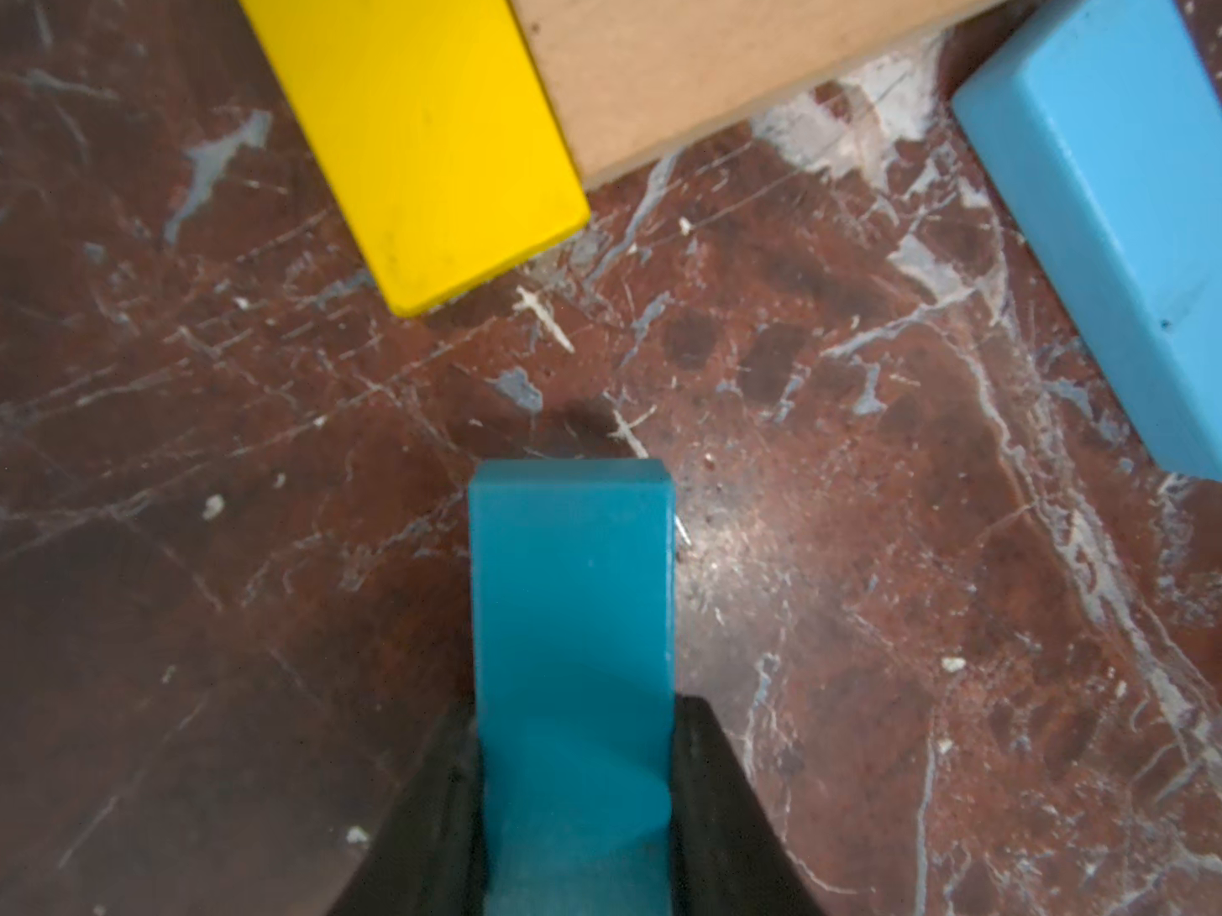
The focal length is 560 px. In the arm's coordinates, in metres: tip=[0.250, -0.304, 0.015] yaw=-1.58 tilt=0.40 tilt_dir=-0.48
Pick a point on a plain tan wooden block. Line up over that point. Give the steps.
Plain tan wooden block: at (685, 15)
Spot straight below the gripper: (577, 729)
Gap right in the picture ≈ 0.014 m
Gap up in the picture ≈ 0.102 m
Picture right, in the arm's axes = (cos(yaw), sin(yaw)) = (cos(-1.58), sin(-1.58)) = (-0.009, -1.000)
Picture up, in the arm's axes = (-sin(yaw), cos(yaw)) = (1.000, -0.009)
Move = gap right × picture right + gap up × picture up = 0.014 × (-0.009, -1.000) + 0.102 × (1.000, -0.009) = (0.102, -0.015) m
Target = tip + move = (0.250, -0.304) + (0.102, -0.015) = (0.352, -0.319) m
Length of the move = √(0.102² + (-0.015)²) = 0.103 m
Lined up before moving (within 0.02 m)? 0.103 ≥ 0.02, so no
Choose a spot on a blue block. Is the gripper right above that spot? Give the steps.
Blue block: at (568, 522)
Spot straight below the gripper: (577, 729)
Gap right in the picture ≈ -0.003 m
Gap up in the picture ≈ 0.038 m
Picture right, in the arm's axes = (cos(yaw), sin(yaw)) = (cos(-1.58), sin(-1.58)) = (-0.009, -1.000)
Picture up, in the arm's axes = (-sin(yaw), cos(yaw)) = (1.000, -0.009)
Move = gap right × picture right + gap up × picture up = -0.003 × (-0.009, -1.000) + 0.038 × (1.000, -0.009) = (0.038, 0.003) m
Target = tip + move = (0.250, -0.304) + (0.038, 0.003) = (0.288, -0.301) m
Length of the move = √(0.038² + 0.003²) = 0.038 m
Lined up (within 0.02 m)? 0.038 ≥ 0.02, so no
